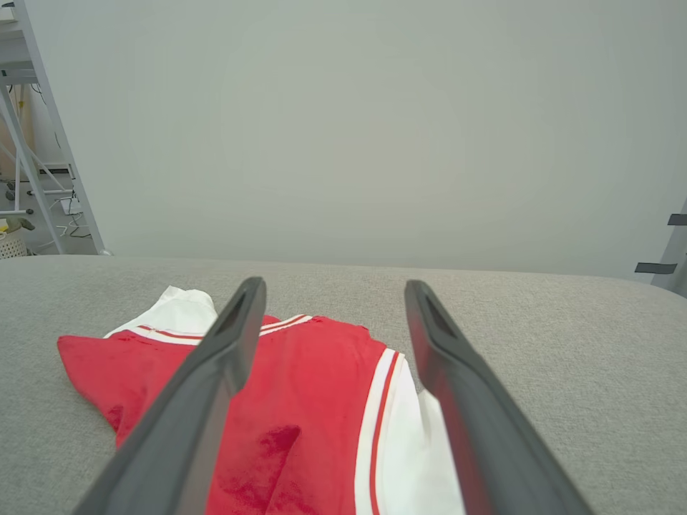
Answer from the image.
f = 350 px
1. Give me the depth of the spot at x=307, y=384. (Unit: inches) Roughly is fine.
9
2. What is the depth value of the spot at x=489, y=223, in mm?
653
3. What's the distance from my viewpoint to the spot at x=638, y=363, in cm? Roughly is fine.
31
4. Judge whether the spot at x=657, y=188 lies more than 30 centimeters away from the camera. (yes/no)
yes
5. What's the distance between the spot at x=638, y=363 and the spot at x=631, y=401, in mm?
56
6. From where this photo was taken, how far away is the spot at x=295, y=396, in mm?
220
